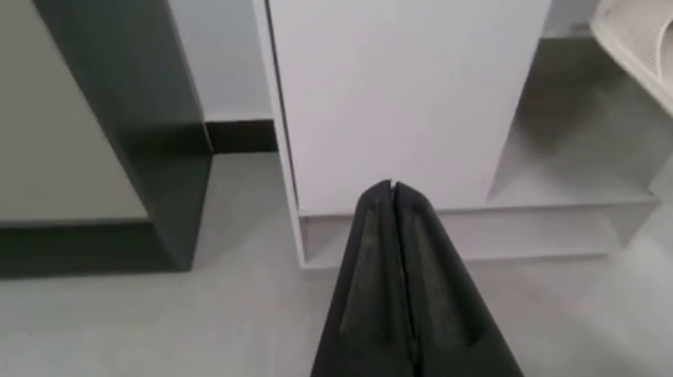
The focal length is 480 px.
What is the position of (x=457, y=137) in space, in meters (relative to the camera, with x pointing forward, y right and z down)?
(0.481, 0.122, -0.051)

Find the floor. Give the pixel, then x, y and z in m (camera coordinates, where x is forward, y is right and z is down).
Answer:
[106,360], at (0.577, -0.280, 0.210)

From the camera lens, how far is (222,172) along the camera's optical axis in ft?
2.514

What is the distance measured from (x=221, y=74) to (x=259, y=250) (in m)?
0.256

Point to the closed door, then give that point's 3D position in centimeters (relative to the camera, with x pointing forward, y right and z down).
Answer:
[398,68], at (41.8, 5.4, -10.3)

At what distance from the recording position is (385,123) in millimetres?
464

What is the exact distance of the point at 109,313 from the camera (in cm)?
61.6

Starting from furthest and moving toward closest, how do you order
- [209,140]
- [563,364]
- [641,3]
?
1. [209,140]
2. [563,364]
3. [641,3]

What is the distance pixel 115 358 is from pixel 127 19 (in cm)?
39.1

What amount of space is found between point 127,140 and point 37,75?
9.8 cm

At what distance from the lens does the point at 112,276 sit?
64.8cm

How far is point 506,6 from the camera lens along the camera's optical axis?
379 millimetres

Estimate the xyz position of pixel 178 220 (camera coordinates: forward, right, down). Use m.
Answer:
(0.621, -0.203, 0.043)

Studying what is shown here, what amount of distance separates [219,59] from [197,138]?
121mm

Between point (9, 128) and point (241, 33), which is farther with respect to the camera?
point (241, 33)

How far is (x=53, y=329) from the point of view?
0.602 meters

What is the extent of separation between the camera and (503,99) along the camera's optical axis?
44.7cm

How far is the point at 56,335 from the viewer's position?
1.962 ft

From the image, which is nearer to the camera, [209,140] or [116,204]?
[116,204]
